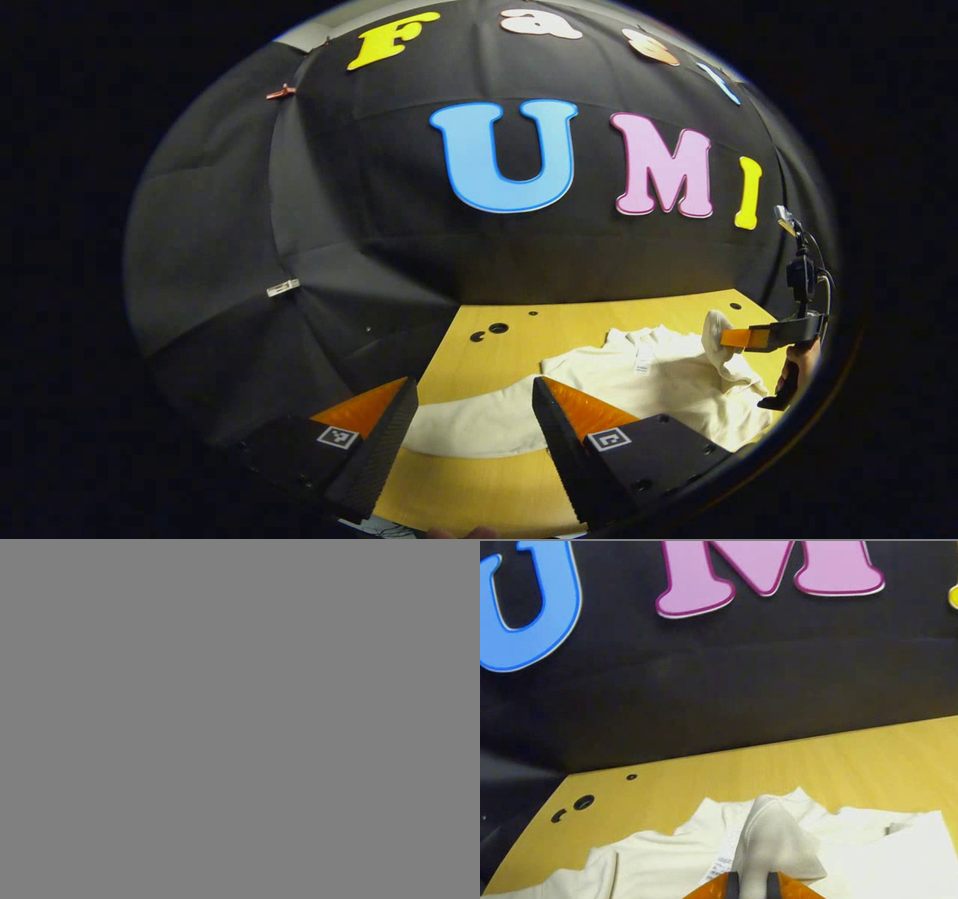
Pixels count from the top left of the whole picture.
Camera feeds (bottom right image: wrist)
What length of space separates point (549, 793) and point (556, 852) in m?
0.296

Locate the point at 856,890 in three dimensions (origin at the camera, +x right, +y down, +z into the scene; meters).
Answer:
(0.140, 0.196, 0.217)

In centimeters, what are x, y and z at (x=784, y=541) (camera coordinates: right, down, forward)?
(8.8, -31.1, 34.2)

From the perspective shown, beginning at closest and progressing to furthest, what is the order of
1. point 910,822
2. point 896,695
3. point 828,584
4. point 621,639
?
1. point 910,822
2. point 828,584
3. point 621,639
4. point 896,695

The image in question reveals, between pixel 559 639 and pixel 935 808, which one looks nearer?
pixel 935 808

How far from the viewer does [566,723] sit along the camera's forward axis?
53.2 centimetres

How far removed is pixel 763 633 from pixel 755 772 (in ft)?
0.946

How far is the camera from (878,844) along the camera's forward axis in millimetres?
271

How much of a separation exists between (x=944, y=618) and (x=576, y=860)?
852 millimetres

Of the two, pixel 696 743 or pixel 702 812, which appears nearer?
pixel 702 812

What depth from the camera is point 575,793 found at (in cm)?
62.0

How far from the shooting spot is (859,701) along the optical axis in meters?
0.530

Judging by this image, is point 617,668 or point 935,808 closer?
point 935,808

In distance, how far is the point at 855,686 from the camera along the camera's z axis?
507 mm

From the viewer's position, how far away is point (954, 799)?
30.8 cm

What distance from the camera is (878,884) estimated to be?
0.720 ft

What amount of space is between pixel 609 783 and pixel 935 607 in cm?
82.2

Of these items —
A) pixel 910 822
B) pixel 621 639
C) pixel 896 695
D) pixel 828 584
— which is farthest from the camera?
pixel 896 695

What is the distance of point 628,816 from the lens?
19.00 inches

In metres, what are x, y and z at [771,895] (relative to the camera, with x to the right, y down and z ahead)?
(0.022, 0.086, 0.100)

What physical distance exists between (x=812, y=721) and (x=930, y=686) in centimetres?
29.3

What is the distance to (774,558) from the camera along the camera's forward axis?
359 millimetres

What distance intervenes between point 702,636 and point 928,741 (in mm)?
499
